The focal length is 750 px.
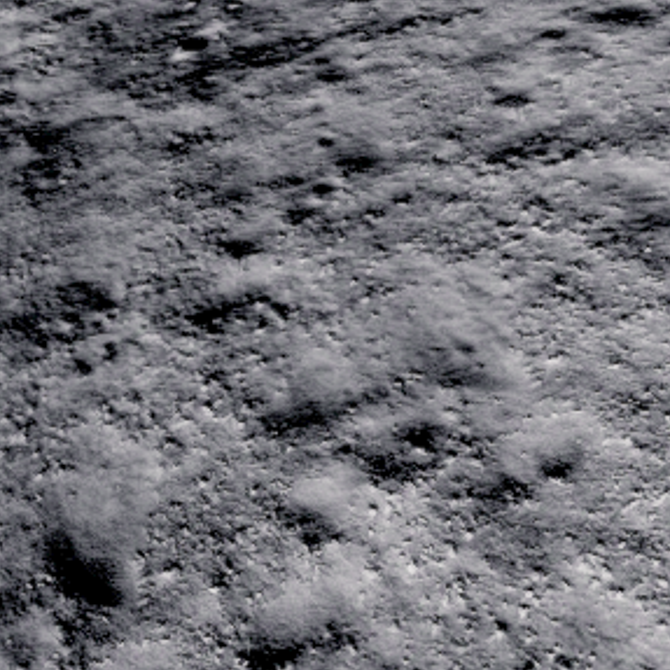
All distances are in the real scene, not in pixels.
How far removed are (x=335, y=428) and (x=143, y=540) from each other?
2136 mm

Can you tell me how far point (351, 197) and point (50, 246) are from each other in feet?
16.8

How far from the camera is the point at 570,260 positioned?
7.59m

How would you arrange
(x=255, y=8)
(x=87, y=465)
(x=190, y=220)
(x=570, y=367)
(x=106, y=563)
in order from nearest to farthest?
(x=570, y=367)
(x=106, y=563)
(x=87, y=465)
(x=190, y=220)
(x=255, y=8)

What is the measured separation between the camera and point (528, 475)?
658 centimetres

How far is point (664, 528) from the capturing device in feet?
19.2

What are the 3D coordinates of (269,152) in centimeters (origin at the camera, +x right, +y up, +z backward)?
(-95, 278, -1110)

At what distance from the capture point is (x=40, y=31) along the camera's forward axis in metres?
18.2

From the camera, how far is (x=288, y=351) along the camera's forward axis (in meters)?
8.63

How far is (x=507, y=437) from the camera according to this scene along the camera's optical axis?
22.5 feet

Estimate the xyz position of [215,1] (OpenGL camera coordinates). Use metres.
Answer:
(-2.52, 7.13, -15.30)

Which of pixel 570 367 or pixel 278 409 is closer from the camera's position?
pixel 570 367

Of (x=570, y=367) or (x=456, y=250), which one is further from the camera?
(x=456, y=250)

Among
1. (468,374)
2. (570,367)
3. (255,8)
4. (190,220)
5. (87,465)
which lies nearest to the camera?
(570,367)

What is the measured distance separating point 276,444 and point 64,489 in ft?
8.36

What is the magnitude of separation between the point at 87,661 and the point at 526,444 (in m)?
4.34

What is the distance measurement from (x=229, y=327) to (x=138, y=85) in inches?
288

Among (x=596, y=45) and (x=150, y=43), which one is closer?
(x=596, y=45)

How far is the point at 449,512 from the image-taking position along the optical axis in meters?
6.74

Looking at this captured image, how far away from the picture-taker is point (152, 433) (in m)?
8.82

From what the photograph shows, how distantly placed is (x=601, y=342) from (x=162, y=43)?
11.8m

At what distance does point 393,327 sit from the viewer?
816cm

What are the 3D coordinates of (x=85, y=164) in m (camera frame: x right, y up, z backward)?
(-4.25, 3.03, -13.18)
